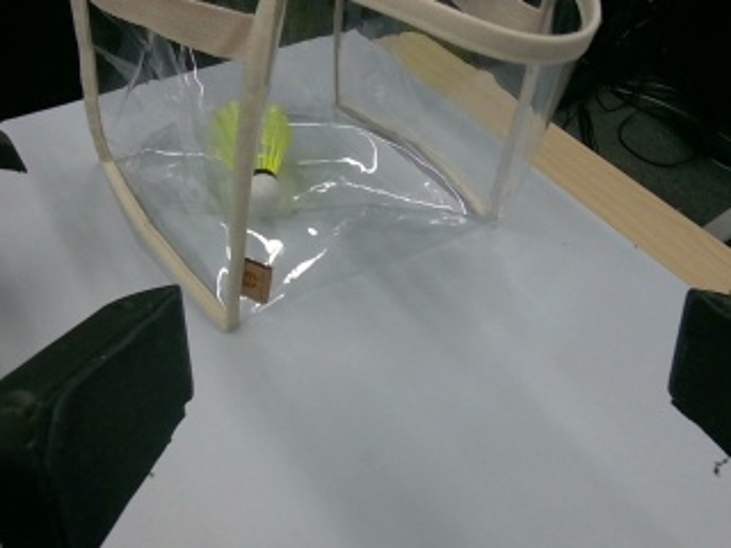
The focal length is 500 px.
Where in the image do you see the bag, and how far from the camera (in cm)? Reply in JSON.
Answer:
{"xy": [396, 172], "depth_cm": 42.5}

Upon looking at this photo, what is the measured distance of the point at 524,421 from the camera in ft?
0.969

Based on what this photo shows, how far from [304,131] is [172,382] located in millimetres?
398

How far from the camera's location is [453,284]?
1.171 feet

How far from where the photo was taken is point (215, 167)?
0.411 m

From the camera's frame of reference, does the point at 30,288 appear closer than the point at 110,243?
Yes

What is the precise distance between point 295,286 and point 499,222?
17.2 cm

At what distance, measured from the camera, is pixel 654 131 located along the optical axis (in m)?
1.555

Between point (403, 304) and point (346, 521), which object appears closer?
point (346, 521)

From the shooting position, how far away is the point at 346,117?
0.466 m

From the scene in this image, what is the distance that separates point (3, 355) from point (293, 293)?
177 millimetres

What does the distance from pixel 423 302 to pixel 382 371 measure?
61mm

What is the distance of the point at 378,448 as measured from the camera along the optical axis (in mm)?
282

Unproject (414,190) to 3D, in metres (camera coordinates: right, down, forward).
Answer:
(0.041, -0.070, 0.414)

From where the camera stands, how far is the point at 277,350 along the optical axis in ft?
1.044

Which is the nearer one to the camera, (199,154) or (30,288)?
(30,288)

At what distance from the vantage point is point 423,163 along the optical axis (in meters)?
0.432

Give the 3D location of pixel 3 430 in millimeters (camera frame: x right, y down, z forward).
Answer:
(-38, 16, 54)
